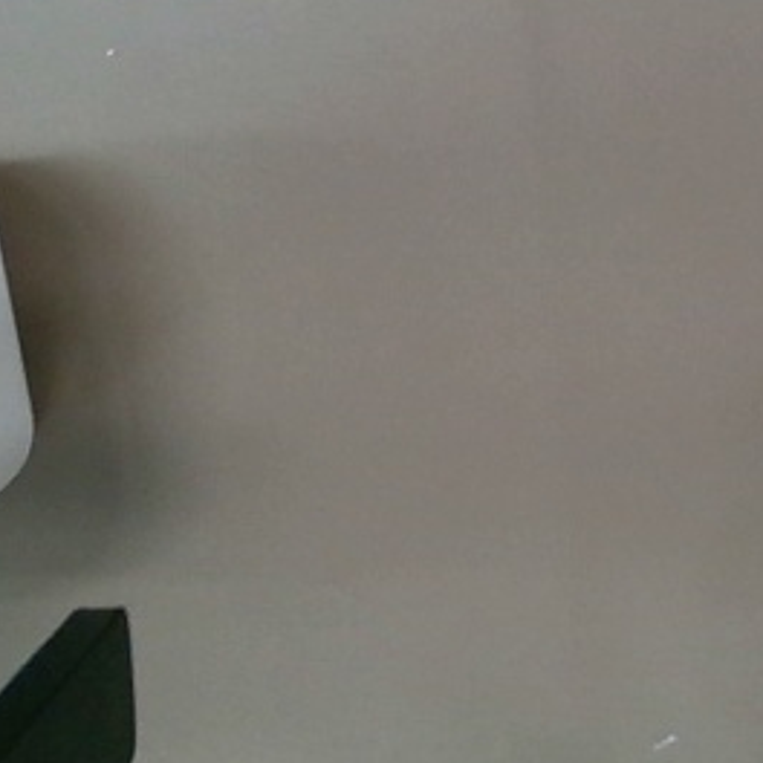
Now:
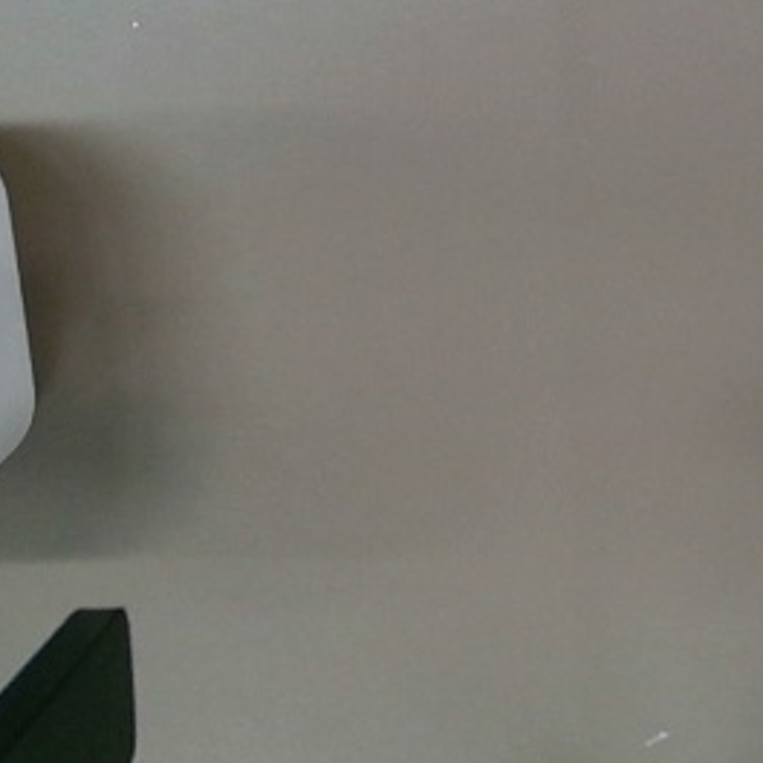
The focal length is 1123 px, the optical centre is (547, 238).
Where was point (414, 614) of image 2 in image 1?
[416, 624]
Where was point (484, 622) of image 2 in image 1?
[486, 630]
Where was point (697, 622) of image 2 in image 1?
[699, 623]
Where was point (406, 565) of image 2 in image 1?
[405, 575]
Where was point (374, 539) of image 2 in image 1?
[372, 550]
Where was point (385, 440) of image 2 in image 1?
[378, 452]
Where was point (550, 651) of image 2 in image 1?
[553, 657]
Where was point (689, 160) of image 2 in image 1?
[663, 159]
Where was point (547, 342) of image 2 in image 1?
[532, 348]
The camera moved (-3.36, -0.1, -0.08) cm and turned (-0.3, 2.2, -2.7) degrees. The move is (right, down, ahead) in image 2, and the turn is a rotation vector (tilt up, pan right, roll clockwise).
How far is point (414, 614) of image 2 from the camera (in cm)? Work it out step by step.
Match in image 1: (416, 624)
Lens distortion: small
Corrected for the turn = (416, 624) rotated by (0.3, -2.2, 2.7) degrees = (354, 612)
Shift in x = 354 − 414 = -60 px
Pixels from centre = 354 − 547 = -193 px
Depth = (focal length × move right − pixels from centre × move ahead) / shift = (1123 × (-3.36) − (-193) × (-0.08)) / (-60) = (-3773.28 − 15.44) / (-60) = -3788.72 / (-60) = 63.1 cm
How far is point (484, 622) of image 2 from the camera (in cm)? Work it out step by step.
Match in image 1: (486, 630)
Lens distortion: small
Corrected for the turn = (486, 630) rotated by (0.3, -2.2, 2.7) degrees = (424, 620)
Shift in x = 424 − 484 = -60 px
Pixels from centre = 424 − 547 = -123 px
Depth = (focal length × move right − pixels from centre × move ahead) / shift = (1123 × (-3.36) − (-123) × (-0.08)) / (-60) = (-3773.28 − 9.84) / (-60) = -3783.12 / (-60) = 63.1 cm
